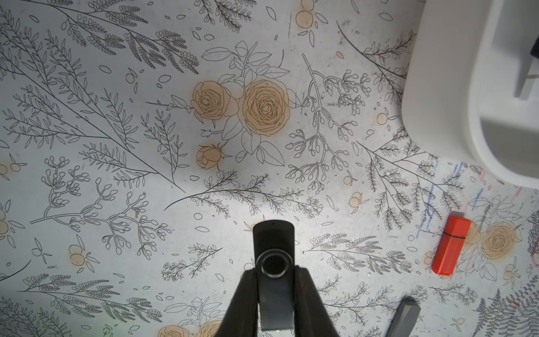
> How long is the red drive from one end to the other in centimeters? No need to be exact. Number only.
6
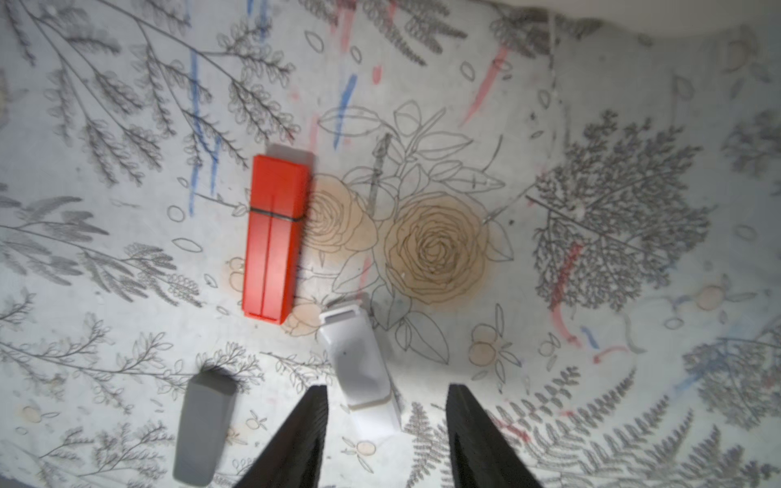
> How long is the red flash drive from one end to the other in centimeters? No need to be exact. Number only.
5
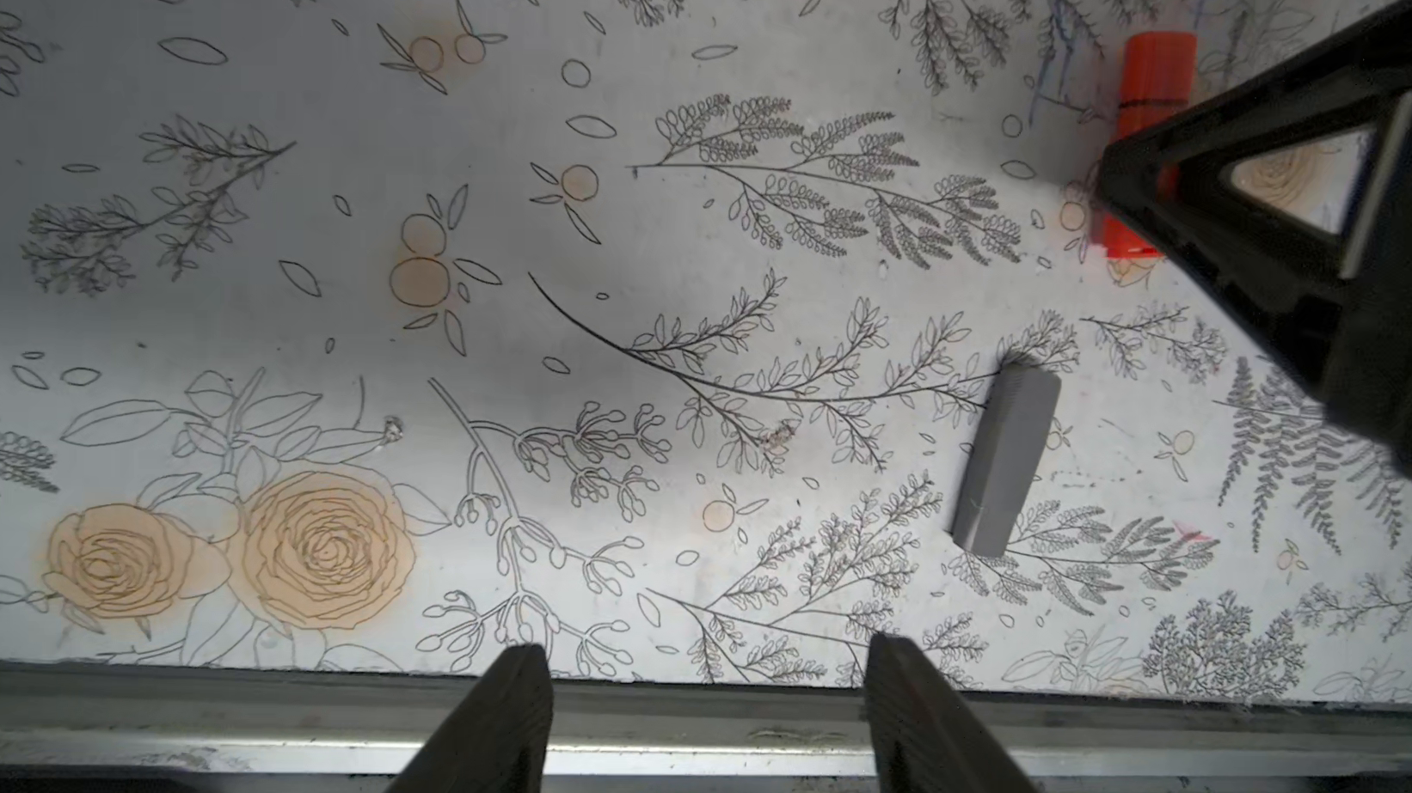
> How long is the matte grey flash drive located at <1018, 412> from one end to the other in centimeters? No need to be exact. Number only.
5
